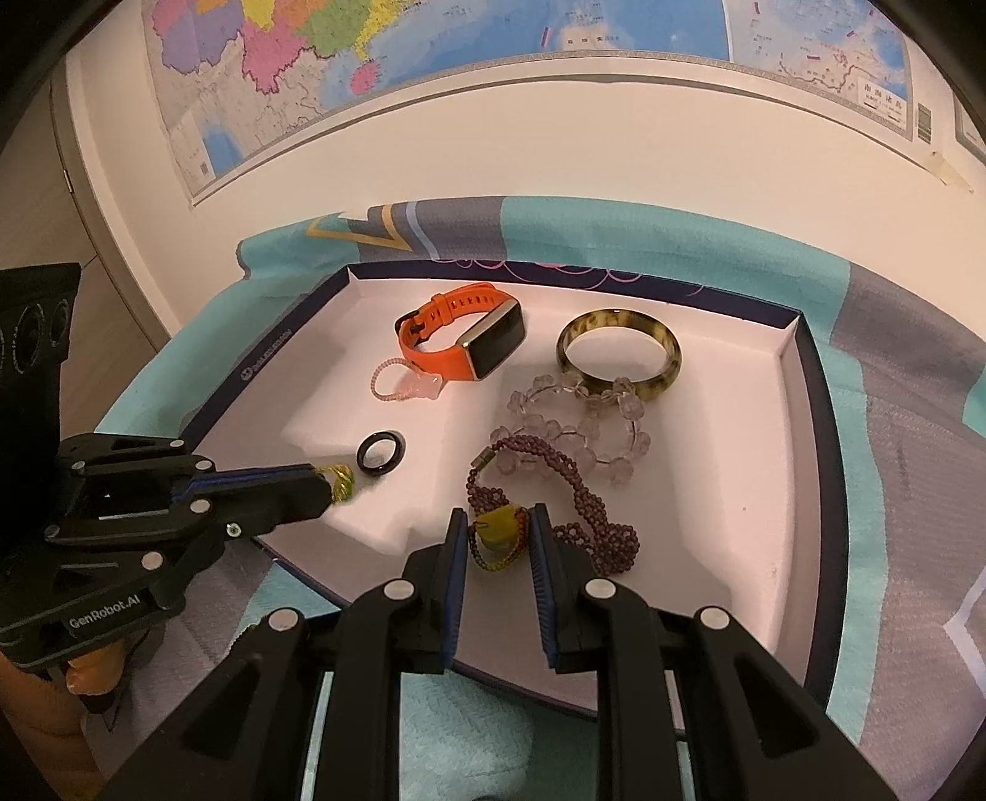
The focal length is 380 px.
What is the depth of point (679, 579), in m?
0.110
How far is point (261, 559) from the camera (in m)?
0.142
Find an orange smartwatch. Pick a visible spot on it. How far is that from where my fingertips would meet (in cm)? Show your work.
Where the fingertips would meet: pixel (499, 530), depth ≈ 12.9 cm
Orange smartwatch: pixel (494, 337), depth ≈ 17.6 cm
Ahead = object depth − fingertip depth = 17.6 − 12.9 = 4.7 cm
Right of the fingertips ≈ -0.2 cm
Down from the fingertips ≈ -7.8 cm
Straight-line distance = √(ahead² + right² + down²) = √(4.7² + (-0.2)² + (-7.8)²) = 9.1 cm
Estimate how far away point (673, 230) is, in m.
0.201
